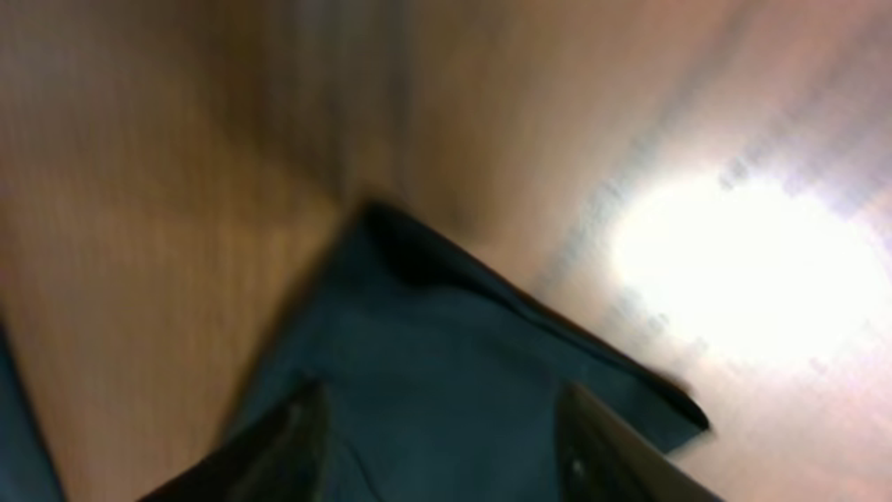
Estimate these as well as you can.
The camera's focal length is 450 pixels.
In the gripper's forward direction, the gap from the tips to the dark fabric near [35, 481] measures 8.2cm.
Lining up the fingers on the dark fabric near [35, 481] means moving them 20.3cm left and 12.7cm down.
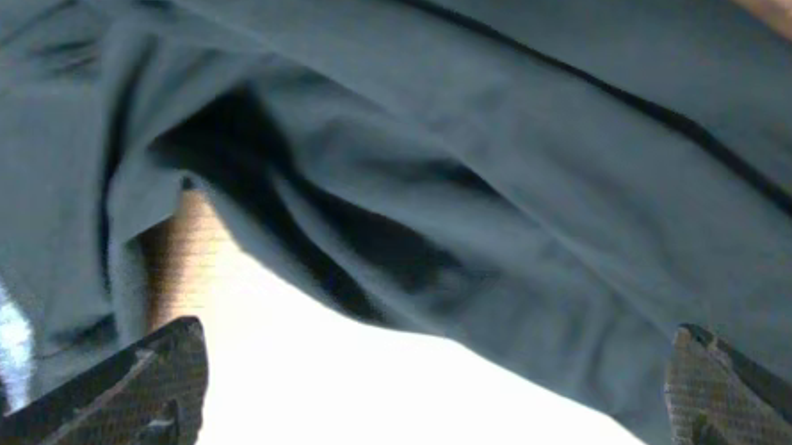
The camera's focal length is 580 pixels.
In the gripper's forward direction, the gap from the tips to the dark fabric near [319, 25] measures 14.4cm.
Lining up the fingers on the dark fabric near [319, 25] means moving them 4.5cm left and 2.6cm up.
